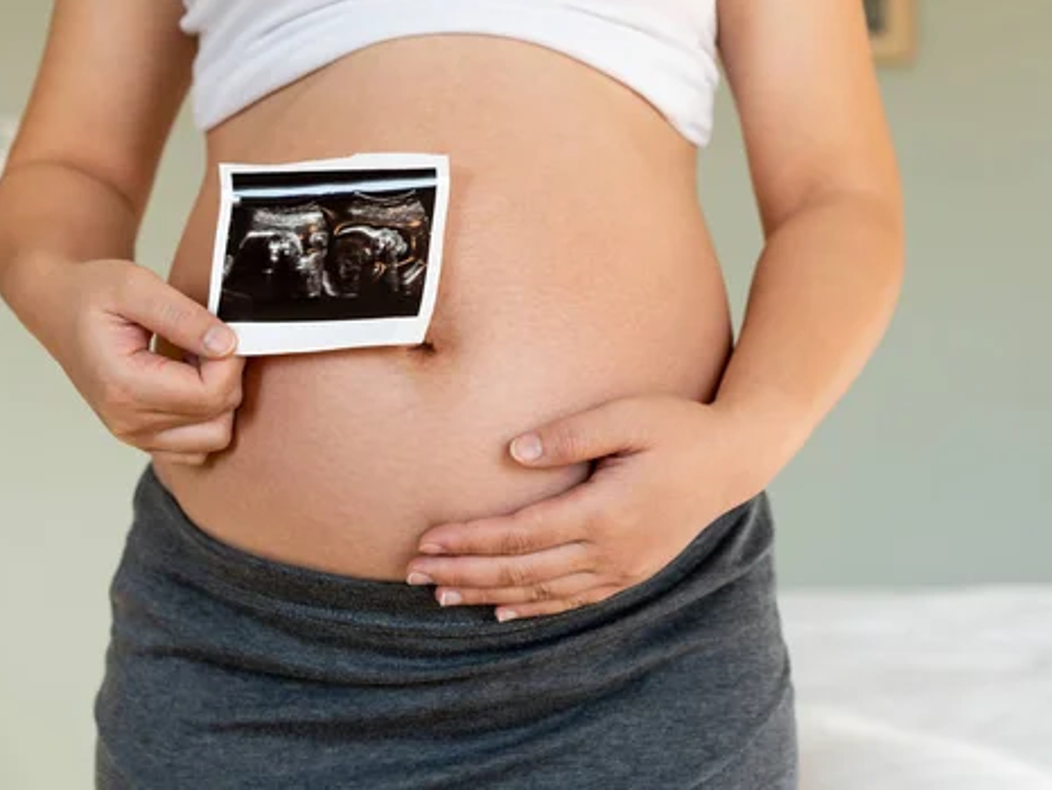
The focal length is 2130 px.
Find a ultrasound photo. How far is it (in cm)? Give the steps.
Pixel: (330, 251)
Edges: (213, 287), (443, 217)
Size in pixels = sqrt((443 - 213)^2 + (287 - 217)^2) = 240 px
Physical size: about 10.7 cm
Distance = focal length * physical size / size in pixels = 2130 * 10.7 / 240 = 95.0 cm
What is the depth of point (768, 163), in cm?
112.9
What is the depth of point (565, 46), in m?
1.044
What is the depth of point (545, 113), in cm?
103.0
